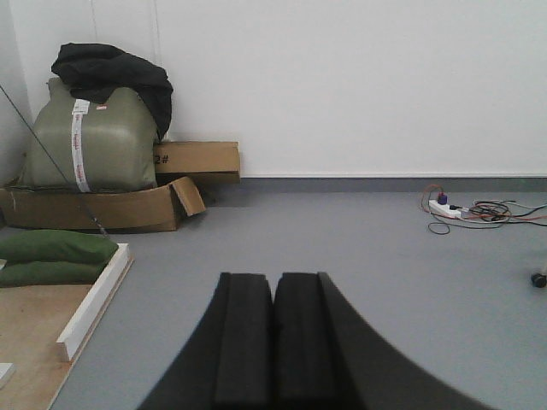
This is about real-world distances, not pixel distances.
**Question:** If I drew a straight line from point (361, 124) to point (532, 87), how long would it be? Round it.
**Answer:** 3 feet.

**Question:** Which one is farther, camera-wise: point (404, 339) or point (179, 26)?
**Answer:** Point (179, 26).

**Question:** depth from camera for point (532, 87)
Round it.
**Answer:** 8 feet.

